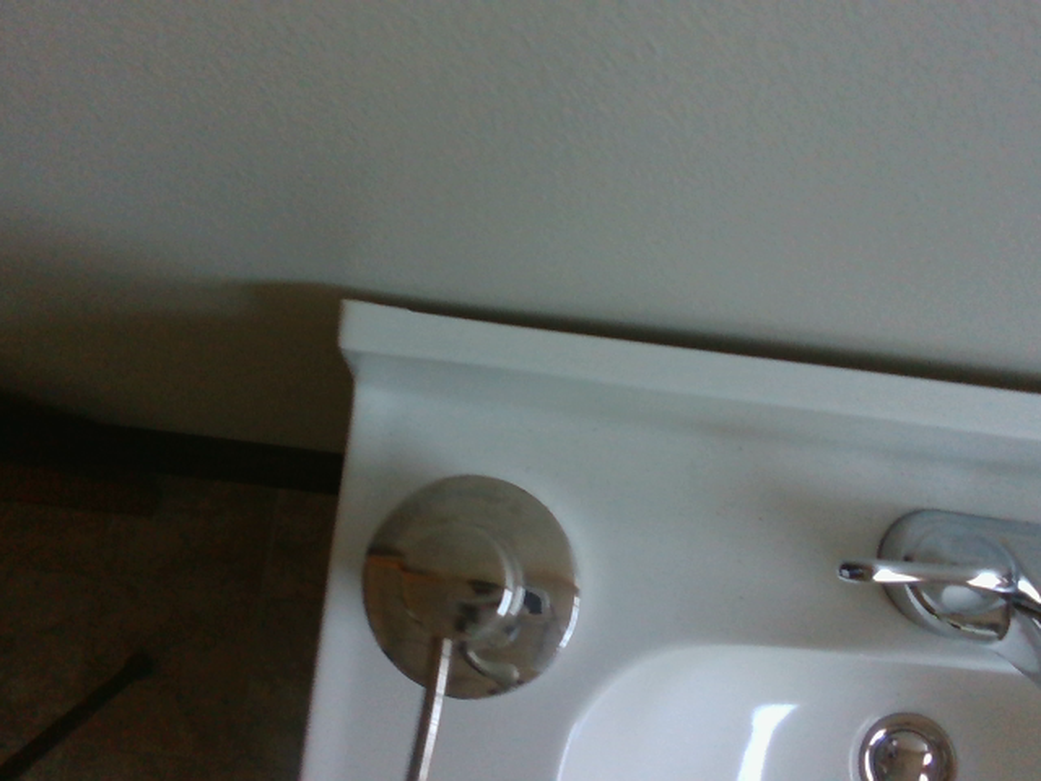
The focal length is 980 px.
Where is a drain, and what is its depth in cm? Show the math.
Pixel: (905, 747)
Edges: (861, 746), (952, 746)
Span in pixels = 952 - 861 = 91 px
Actual span: about 5.2 cm
Distance from the camera = focal length * actual span / span in pixels = 980 * 5.2 / 91 = 56.0 cm
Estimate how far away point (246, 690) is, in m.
1.360
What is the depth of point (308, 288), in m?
0.423
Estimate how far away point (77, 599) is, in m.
1.379
